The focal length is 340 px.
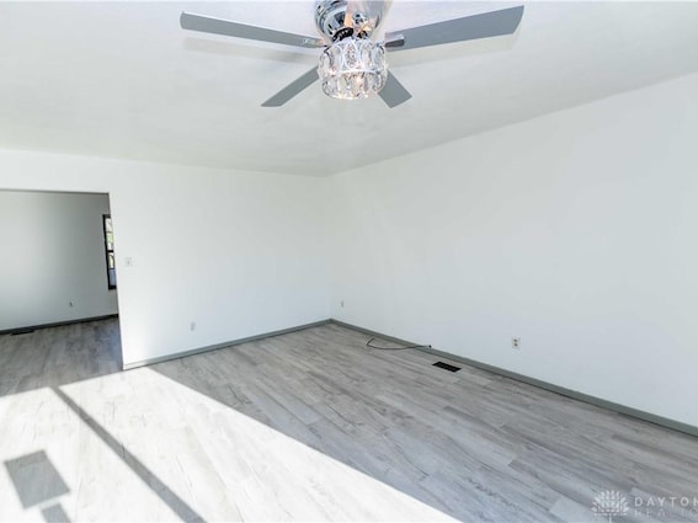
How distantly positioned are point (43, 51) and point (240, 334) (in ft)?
12.4

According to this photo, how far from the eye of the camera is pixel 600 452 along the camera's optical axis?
2.33 metres

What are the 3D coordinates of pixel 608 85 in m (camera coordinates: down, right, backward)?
(-1.23, 1.80, -2.47)

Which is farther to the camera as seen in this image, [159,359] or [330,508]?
[159,359]

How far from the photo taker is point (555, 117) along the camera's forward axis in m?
2.97

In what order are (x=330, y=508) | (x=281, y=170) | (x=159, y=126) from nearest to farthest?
1. (x=330, y=508)
2. (x=159, y=126)
3. (x=281, y=170)

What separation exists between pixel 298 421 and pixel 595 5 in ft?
10.1

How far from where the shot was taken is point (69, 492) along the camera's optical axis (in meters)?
1.95

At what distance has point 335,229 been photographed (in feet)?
18.0

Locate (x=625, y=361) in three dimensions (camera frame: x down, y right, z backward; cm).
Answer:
(78, 215, -277)

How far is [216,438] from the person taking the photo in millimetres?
2500

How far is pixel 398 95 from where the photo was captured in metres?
1.78

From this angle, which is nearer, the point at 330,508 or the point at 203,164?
the point at 330,508

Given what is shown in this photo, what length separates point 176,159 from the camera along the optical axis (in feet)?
12.8

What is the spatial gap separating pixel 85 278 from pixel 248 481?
234 inches

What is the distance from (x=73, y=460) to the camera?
223 centimetres

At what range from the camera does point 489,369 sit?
363 centimetres

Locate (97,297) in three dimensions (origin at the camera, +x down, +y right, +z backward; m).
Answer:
(0.67, -4.77, -6.28)

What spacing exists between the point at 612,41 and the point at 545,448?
8.14ft

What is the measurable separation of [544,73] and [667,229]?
145 centimetres

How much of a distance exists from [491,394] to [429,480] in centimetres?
133

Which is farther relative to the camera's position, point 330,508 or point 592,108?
point 592,108

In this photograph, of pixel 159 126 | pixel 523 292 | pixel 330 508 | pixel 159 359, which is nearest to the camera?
pixel 330 508
